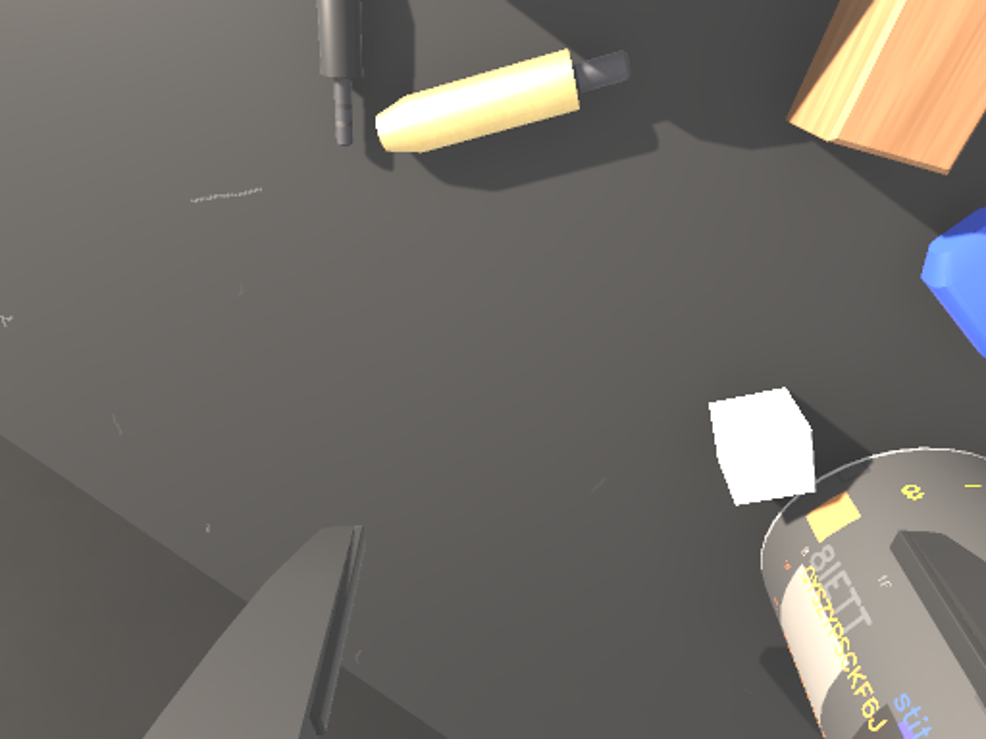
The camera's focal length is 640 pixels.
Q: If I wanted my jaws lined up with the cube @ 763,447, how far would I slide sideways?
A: 1.6 inches to the right
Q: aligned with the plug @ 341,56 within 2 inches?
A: No
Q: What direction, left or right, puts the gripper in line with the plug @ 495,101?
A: Left
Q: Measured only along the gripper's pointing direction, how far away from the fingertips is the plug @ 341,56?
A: 2.4 inches
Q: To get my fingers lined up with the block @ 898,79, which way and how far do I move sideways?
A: 1.7 inches to the right
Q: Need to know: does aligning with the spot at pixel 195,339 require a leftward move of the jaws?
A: Yes
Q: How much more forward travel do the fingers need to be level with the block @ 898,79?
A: 1.6 inches
